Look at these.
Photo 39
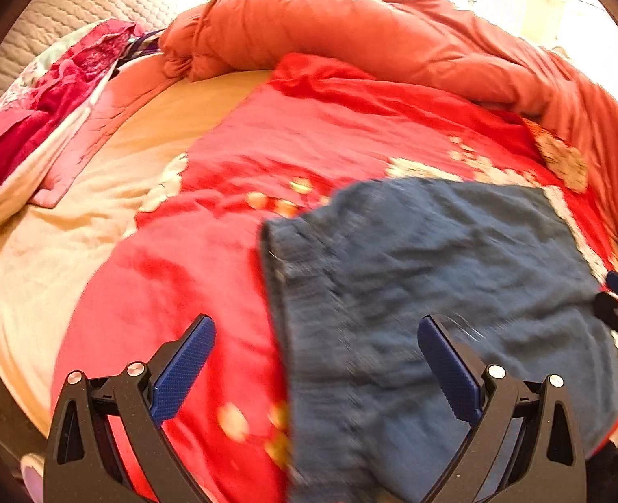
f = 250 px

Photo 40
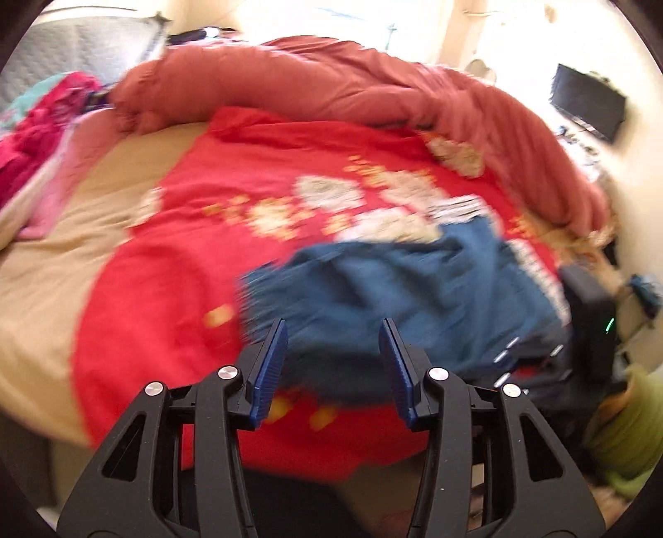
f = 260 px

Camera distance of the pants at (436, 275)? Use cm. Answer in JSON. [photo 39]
{"answer_cm": 17.7}

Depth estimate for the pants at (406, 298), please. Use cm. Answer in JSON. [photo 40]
{"answer_cm": 25.5}

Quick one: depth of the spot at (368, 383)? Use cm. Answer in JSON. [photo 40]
{"answer_cm": 17.1}

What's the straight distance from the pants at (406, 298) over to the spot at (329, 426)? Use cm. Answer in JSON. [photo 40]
{"answer_cm": 14.8}

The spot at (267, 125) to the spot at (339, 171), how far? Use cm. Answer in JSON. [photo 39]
{"answer_cm": 12.0}

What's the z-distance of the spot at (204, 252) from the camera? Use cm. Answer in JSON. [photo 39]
{"answer_cm": 18.0}

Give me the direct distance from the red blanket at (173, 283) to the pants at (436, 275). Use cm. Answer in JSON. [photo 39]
{"answer_cm": 19.8}

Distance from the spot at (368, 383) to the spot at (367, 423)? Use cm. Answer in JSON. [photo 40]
{"answer_cm": 4.8}

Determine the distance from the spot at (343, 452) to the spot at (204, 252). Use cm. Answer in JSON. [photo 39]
{"answer_cm": 16.3}

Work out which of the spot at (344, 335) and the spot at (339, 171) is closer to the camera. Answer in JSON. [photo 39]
{"answer": "spot at (344, 335)"}

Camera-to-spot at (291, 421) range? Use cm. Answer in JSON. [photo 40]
{"answer_cm": 16.6}

